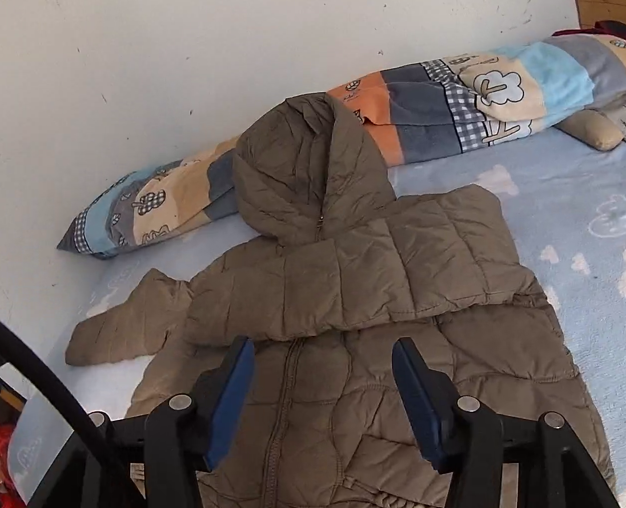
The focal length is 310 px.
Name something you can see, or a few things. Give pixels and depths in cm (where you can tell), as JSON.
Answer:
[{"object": "white plastered wall", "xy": [176, 42], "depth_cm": 86.1}, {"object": "large brown quilted hooded jacket", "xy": [377, 297], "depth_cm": 29.0}, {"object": "beige cushion", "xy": [592, 132]}]

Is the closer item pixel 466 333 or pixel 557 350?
pixel 557 350

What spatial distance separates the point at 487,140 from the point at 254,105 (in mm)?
817

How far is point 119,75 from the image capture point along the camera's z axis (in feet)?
3.081

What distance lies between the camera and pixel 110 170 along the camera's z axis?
1.030m

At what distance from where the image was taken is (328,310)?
30.7 cm

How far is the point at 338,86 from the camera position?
90.6cm

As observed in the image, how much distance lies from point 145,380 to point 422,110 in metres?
0.662

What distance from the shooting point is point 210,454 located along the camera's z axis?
60 mm

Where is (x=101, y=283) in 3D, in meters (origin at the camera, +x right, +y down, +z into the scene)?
(-0.688, 0.090, 0.820)

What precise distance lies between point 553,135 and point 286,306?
64.3 cm

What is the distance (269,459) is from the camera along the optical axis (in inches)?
8.55

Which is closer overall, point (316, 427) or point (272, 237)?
point (316, 427)

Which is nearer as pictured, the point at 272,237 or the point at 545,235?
the point at 545,235

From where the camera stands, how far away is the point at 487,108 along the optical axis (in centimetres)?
46.0

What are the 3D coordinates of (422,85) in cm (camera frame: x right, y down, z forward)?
(22.6, -35.2, 54.0)

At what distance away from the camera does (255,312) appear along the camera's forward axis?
0.342 meters

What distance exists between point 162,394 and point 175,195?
0.575m
